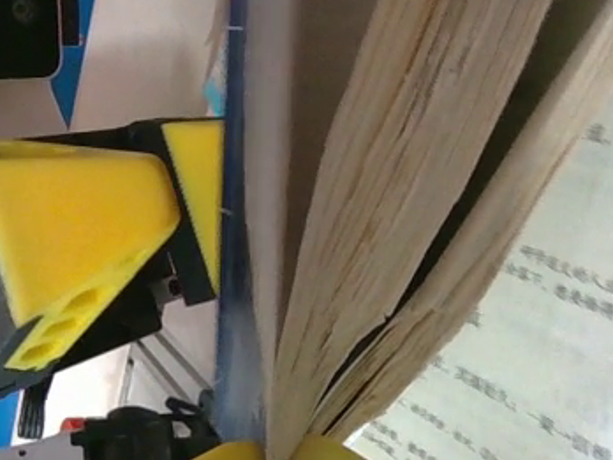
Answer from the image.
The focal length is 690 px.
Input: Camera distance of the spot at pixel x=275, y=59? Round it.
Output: Approx. 0.08 m
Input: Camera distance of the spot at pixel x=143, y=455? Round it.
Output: Approx. 0.51 m
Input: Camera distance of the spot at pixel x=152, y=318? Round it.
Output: Approx. 0.22 m
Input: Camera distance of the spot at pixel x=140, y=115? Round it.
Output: Approx. 0.78 m
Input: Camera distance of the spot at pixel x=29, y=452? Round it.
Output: Approx. 0.48 m
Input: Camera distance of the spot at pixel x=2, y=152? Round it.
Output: Approx. 0.14 m
